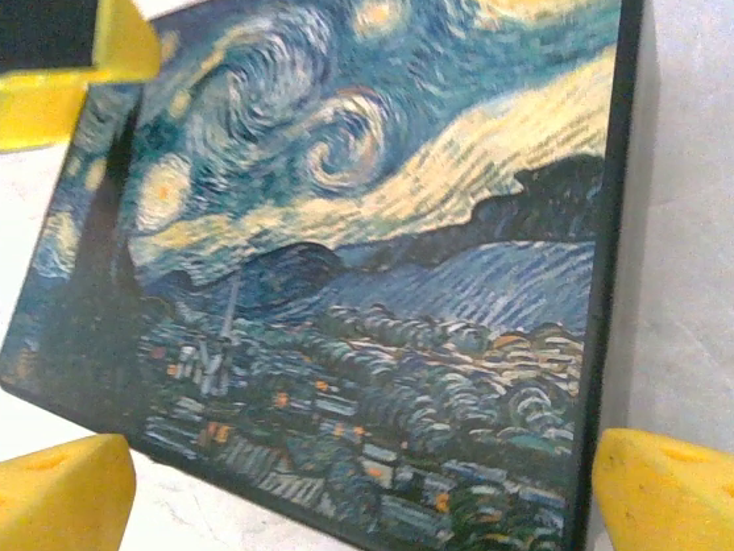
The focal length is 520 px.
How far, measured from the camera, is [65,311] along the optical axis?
0.680 feet

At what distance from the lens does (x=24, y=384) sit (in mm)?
209

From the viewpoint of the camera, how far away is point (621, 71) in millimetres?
115

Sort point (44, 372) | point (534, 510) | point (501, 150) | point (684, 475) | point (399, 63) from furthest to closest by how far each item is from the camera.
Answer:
point (44, 372) → point (399, 63) → point (501, 150) → point (534, 510) → point (684, 475)

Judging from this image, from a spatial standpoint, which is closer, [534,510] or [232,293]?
[534,510]

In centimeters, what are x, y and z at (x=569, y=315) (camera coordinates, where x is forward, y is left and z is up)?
(10.7, -4.2, -0.8)

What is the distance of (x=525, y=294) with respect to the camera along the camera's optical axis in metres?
0.113

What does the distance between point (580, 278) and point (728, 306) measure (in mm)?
91

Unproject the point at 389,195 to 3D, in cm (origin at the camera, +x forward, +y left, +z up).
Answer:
(13.9, -0.6, 2.1)

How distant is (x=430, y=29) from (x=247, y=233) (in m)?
0.082

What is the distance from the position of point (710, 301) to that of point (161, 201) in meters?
0.194

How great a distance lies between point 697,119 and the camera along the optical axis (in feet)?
0.602

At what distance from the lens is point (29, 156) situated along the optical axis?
466 millimetres

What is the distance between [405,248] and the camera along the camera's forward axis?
0.433 ft

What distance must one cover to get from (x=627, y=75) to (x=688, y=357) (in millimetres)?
99

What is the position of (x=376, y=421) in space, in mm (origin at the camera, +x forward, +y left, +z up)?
(124, -2, -35)

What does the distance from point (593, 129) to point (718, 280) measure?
0.090m

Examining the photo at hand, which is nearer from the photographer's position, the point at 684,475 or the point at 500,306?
the point at 684,475

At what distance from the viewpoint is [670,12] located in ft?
0.648

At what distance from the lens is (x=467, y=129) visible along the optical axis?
0.431 feet

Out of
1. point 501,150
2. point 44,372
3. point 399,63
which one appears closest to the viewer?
point 501,150

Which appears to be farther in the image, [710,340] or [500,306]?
[710,340]

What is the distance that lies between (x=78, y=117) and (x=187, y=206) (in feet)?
0.369
